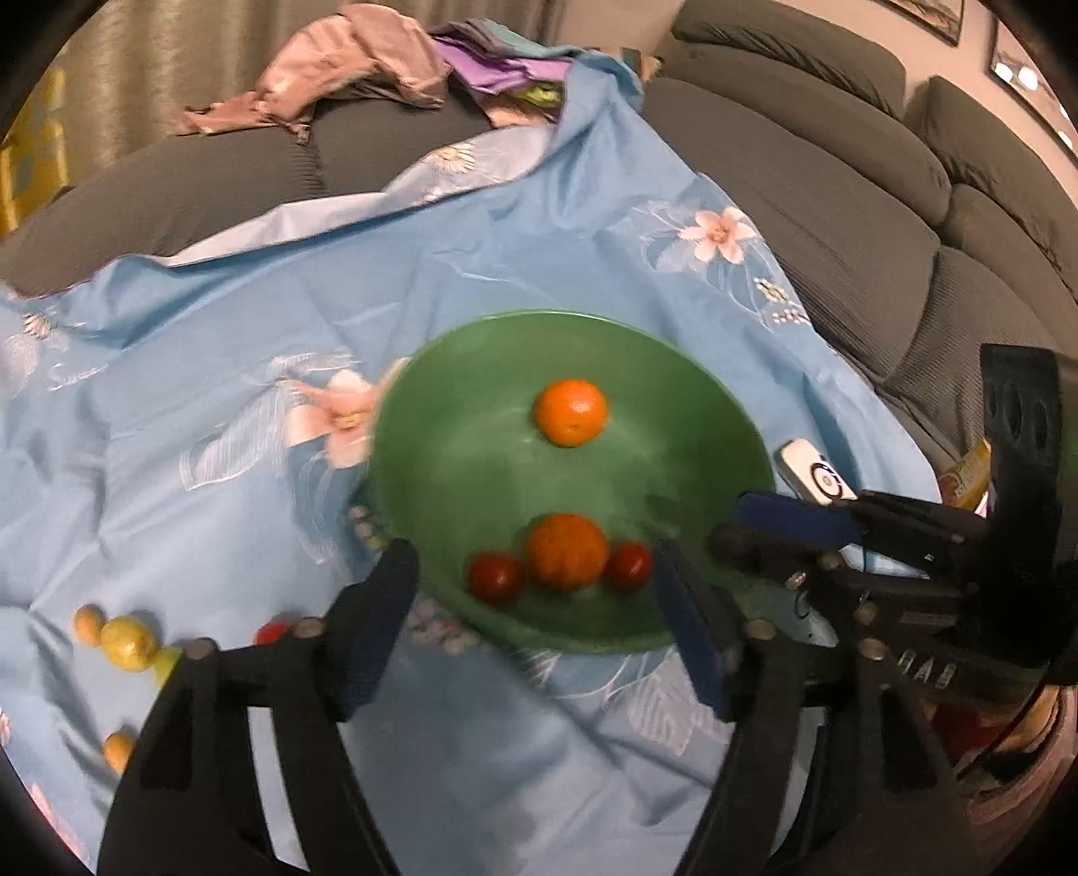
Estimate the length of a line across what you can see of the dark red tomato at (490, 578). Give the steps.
Actual size ≈ 2.8 cm
Opposite edges: (467, 578), (523, 578)
Size in the image = 523 - 467 = 56 px
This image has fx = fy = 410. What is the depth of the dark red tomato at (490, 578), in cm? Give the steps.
Distance from the camera = focal length · actual size / size in the image = 410 · 2.8 / 56 = 20.5 cm
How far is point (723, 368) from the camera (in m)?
0.40
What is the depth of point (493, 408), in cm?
27.4
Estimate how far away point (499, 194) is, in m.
0.47
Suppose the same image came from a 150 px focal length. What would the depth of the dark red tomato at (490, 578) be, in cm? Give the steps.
Distance from the camera = focal length · actual size / size in the image = 150 · 2.8 / 56 = 7.5 cm
